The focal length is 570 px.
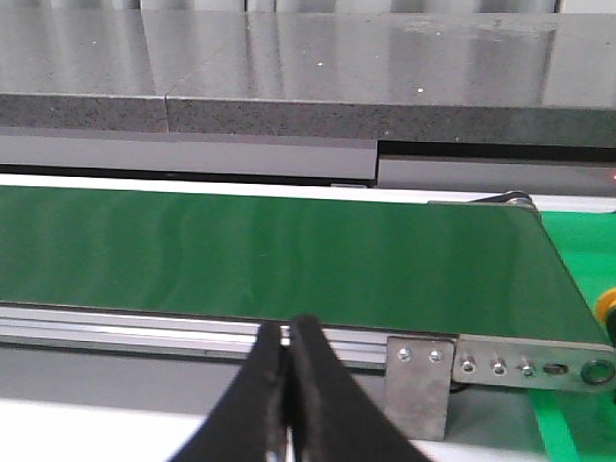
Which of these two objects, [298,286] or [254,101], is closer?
[298,286]

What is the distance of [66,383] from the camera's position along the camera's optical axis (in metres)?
0.359

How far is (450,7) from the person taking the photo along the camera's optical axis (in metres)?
1.142

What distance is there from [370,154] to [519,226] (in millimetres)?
229

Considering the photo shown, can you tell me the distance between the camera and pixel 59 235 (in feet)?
1.251

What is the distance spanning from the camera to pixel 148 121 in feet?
1.939

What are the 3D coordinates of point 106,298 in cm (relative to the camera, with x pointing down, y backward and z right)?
(3.8, -32.0, -11.3)

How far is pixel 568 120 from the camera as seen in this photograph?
21.90 inches

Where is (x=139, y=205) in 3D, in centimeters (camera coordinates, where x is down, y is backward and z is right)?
(-1.9, -42.0, -12.5)

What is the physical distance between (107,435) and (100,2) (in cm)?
111.6

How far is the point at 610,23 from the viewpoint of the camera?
98.5 centimetres

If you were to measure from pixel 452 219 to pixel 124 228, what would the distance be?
228 mm

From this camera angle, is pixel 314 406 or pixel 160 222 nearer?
pixel 314 406

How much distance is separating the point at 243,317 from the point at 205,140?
0.338 m

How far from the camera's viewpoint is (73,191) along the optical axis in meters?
0.441

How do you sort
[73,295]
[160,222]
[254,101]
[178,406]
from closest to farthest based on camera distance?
1. [73,295]
2. [178,406]
3. [160,222]
4. [254,101]

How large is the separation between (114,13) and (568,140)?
869 mm

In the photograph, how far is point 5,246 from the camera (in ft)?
1.207

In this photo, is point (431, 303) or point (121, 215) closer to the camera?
point (431, 303)

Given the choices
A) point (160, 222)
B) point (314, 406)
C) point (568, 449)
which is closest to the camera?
point (314, 406)

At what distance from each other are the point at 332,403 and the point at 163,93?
0.557 meters

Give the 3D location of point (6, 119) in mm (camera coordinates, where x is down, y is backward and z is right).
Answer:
(-120, -604, -325)

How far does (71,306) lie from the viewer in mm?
313
